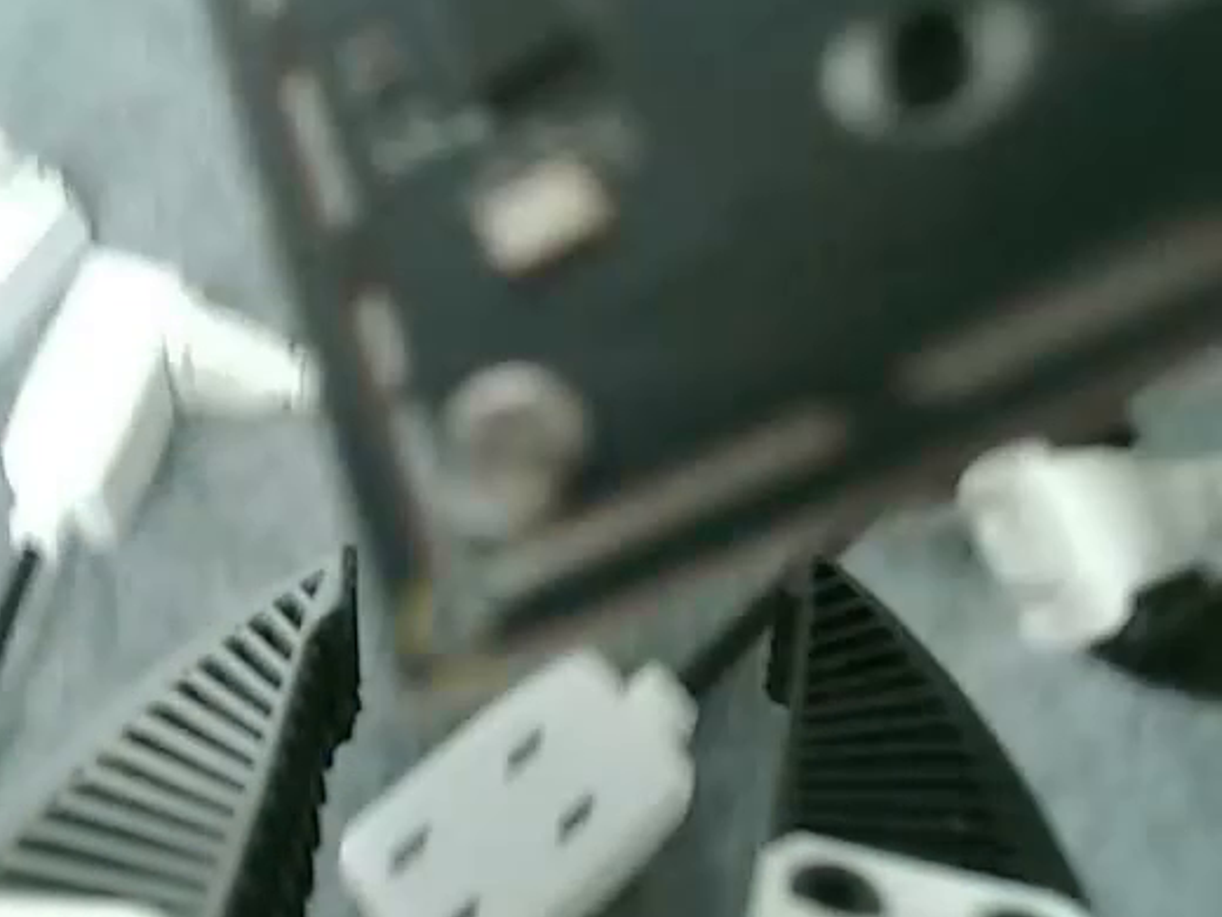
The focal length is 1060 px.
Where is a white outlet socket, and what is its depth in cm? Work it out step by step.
Position in the image: (515, 810)
Opposite edges: (461, 730), (605, 903)
Span in pixels = sqrt((605 - 461)**2 + (903 - 730)**2) = 225 px
Real span ~ 3.2 cm
Distance from the camera = focal length * real span / span in pixels = 1060 * 3.2 / 225 = 15.1 cm
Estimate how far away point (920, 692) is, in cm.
9.4
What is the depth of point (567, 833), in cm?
15.5
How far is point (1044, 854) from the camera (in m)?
0.076
